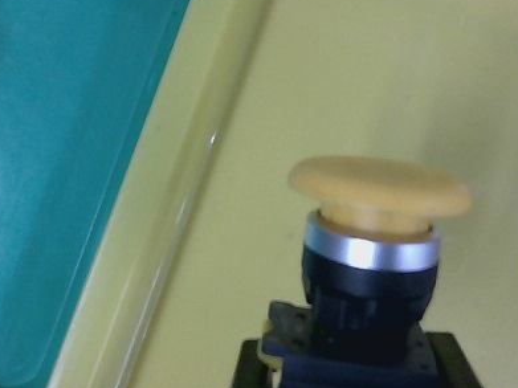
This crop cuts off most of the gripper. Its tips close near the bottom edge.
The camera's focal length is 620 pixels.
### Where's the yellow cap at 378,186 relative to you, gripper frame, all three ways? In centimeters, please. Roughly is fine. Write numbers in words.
Zero centimetres to the right, five centimetres up and two centimetres back

